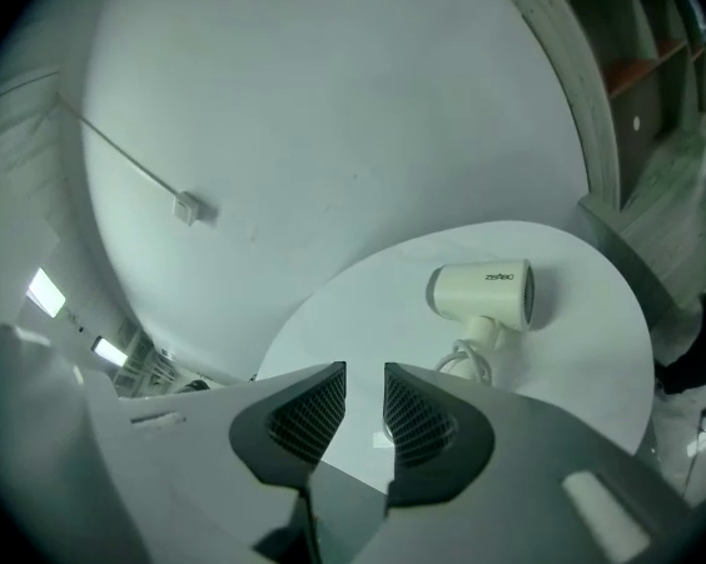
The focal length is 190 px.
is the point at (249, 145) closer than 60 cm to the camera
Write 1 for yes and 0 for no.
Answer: 1
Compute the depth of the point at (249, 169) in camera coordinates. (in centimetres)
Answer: 39.0 cm from the camera.
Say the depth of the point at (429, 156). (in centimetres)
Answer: That's 31.7 cm.
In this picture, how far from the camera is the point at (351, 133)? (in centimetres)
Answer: Roughly 31.1 cm.
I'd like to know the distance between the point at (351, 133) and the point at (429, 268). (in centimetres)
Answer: Roughly 30.3 cm in a straight line.
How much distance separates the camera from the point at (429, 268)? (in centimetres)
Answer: Close to 31.0 cm.
